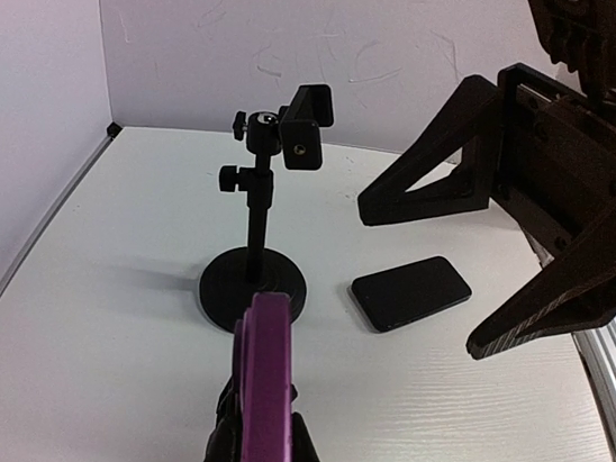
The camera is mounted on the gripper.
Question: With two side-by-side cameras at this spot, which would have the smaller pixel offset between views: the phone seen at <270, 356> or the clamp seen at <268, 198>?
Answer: the clamp

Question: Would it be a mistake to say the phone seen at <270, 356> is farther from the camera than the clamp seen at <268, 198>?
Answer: yes

